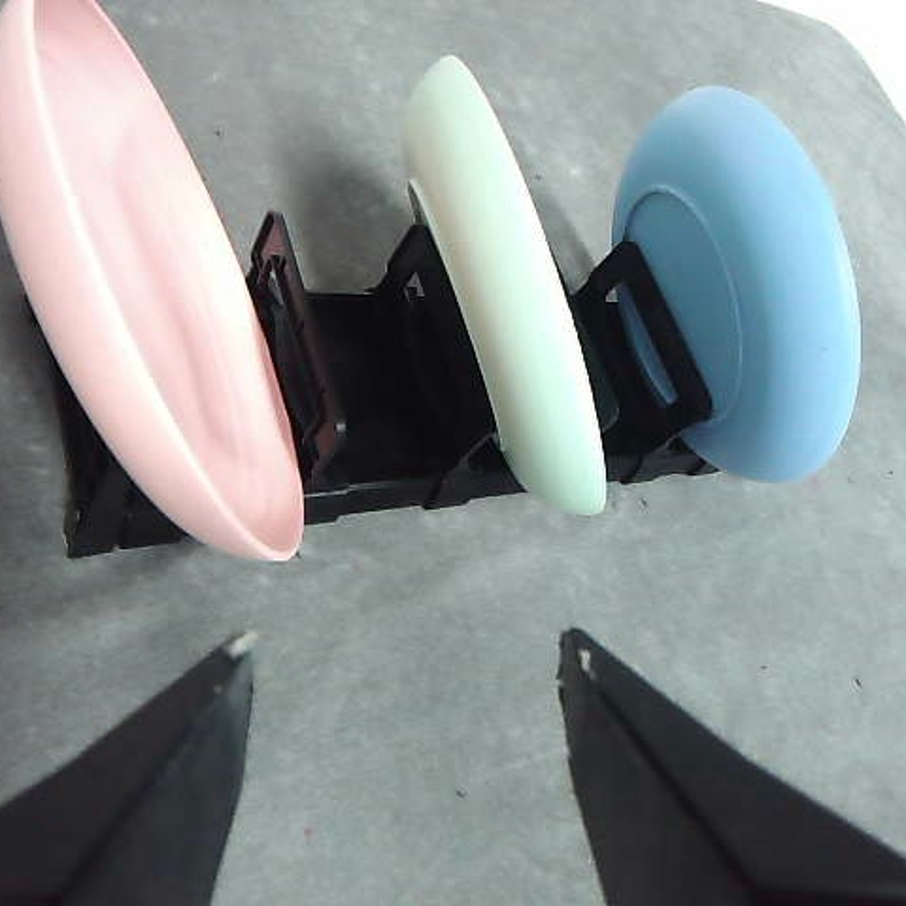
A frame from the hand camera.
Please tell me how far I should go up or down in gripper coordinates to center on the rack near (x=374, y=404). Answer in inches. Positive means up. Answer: -2.0
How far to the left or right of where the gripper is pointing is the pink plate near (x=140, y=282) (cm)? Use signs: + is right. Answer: -9.8
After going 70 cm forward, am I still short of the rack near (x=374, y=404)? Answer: no
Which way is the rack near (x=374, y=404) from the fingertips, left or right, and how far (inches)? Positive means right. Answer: -0.7
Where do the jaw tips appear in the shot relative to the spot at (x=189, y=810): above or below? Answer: above
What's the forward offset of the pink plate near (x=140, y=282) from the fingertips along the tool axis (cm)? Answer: 20.6
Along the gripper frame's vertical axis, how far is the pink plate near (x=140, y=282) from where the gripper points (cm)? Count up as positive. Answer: 2.1
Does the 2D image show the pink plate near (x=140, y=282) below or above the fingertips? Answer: above
